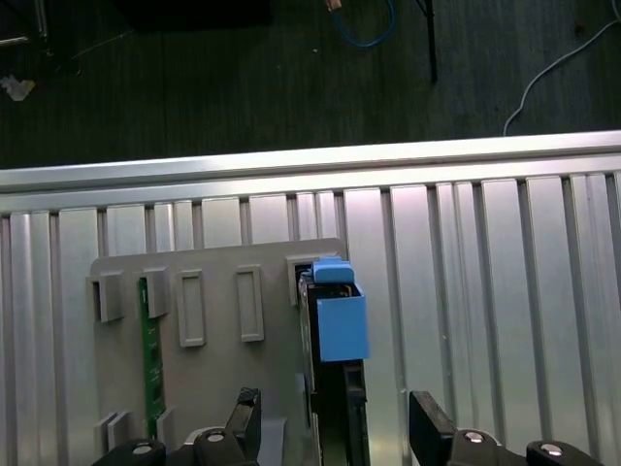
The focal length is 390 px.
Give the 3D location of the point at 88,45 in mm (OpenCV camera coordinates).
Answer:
(-673, -584, 1149)

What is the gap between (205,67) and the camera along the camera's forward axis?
3.791 feet

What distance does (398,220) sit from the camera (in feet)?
1.066

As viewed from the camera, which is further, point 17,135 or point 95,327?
point 17,135

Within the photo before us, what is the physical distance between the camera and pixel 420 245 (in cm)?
32.5

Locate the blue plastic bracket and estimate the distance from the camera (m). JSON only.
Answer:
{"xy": [340, 325], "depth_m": 0.160}

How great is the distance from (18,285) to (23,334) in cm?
4.0

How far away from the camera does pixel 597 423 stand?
1.051 feet

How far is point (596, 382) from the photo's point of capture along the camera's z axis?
32.2 centimetres

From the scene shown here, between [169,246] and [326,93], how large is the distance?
3.198 feet

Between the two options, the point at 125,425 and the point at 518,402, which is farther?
the point at 518,402

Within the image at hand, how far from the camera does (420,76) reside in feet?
3.891

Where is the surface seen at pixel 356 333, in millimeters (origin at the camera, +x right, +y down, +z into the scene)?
(19, 40, 161)

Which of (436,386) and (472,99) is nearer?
(436,386)

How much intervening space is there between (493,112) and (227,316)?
1.177 meters

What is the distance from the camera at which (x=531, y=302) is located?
0.326 metres

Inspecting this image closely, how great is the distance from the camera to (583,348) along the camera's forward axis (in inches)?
12.80

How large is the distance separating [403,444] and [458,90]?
45.03 inches
